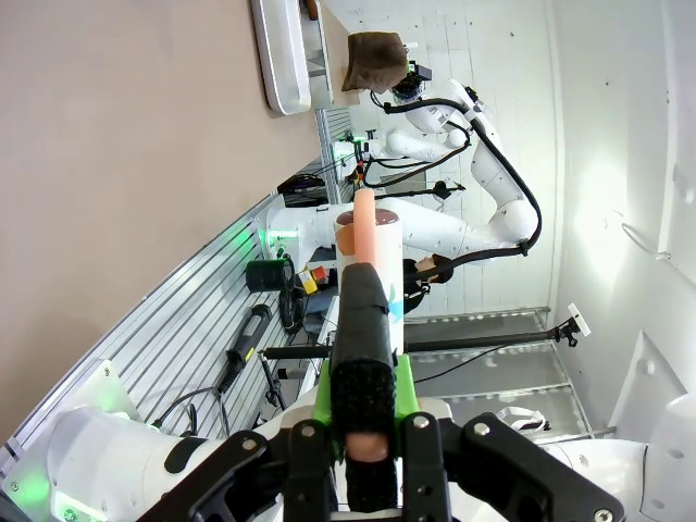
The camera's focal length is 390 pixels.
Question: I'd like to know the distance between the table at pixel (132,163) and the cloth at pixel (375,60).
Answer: About 61 cm

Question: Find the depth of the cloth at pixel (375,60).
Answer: About 76 cm

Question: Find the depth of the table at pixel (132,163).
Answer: About 34 cm

